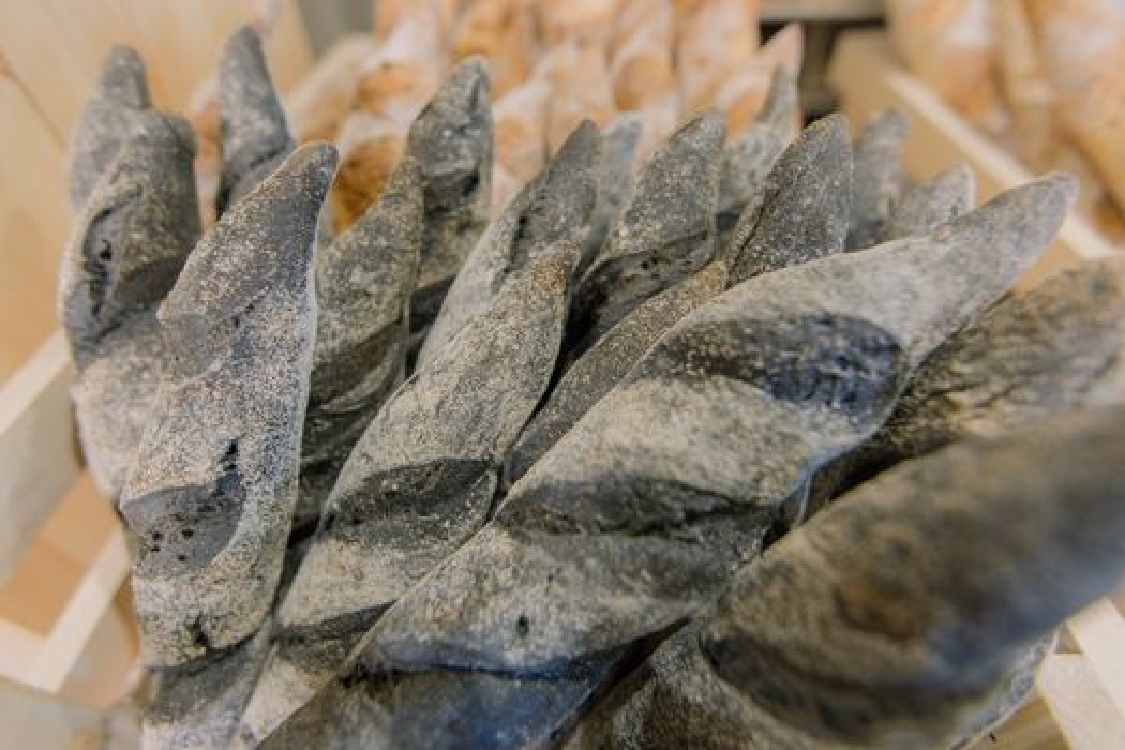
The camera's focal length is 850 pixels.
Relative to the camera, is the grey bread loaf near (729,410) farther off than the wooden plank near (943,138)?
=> no
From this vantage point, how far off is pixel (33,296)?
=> 19.2 inches
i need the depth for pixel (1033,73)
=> 22.3 inches
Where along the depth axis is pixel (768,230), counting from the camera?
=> 11.9 inches
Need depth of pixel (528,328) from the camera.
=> 12.1 inches
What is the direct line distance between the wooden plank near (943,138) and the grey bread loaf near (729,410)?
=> 16.1 inches
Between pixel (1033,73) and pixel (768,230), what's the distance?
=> 15.2 inches
